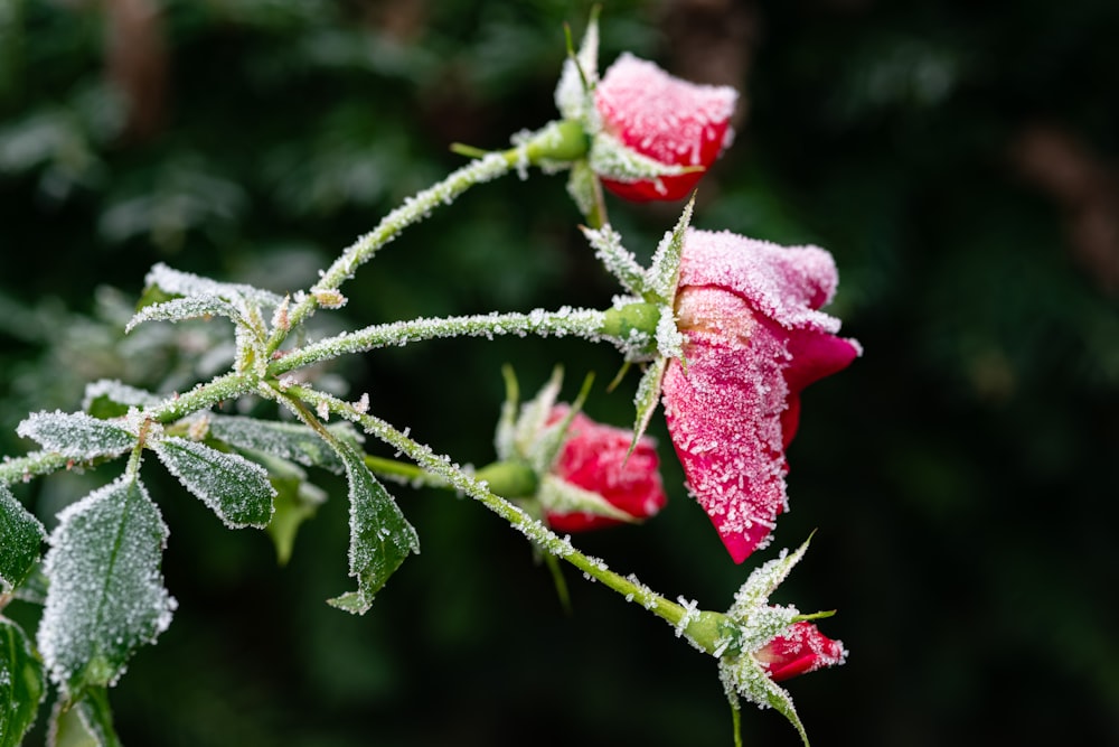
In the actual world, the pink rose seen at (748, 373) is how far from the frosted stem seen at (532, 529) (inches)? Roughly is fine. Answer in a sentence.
The distance separating the pink rose seen at (748, 373) and the frosted stem seen at (532, 529) is roughly 2 inches.
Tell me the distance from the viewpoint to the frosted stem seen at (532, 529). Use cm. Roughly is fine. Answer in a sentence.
Seen from the camera, the frosted stem seen at (532, 529) lies at a depth of 26 centimeters.
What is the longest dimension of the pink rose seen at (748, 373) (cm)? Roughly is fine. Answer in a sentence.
The span of the pink rose seen at (748, 373) along its longest direction is 5 centimeters.
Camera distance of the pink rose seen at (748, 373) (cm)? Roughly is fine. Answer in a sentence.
The pink rose seen at (748, 373) lies at roughly 28 centimeters from the camera.
